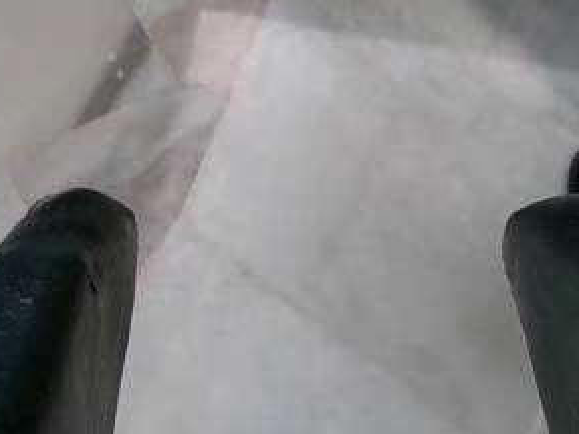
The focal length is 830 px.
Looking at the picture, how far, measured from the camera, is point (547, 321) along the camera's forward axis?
93 millimetres

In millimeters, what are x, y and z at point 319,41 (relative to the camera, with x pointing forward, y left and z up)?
(649, -24, 141)

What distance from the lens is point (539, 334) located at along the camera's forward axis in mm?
96

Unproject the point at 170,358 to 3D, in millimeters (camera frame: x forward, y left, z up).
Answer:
(669, 98, -115)

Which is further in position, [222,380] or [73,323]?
[222,380]

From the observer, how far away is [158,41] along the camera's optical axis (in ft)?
2.19

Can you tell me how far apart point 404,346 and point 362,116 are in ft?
0.61

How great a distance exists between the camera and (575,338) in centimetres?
8.3

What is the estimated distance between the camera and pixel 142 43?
671 mm

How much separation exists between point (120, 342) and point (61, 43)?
2.081 feet

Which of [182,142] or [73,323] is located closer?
[73,323]

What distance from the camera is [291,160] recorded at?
654mm

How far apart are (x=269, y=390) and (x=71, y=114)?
0.28 metres

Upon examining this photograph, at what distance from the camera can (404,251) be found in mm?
648

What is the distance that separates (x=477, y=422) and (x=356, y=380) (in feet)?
0.32

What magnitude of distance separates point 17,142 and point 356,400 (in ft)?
1.16

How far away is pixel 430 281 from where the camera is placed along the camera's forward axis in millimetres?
647

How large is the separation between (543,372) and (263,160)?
0.57 meters

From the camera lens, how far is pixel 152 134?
670mm

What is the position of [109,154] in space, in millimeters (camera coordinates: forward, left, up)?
(676, 150, 53)
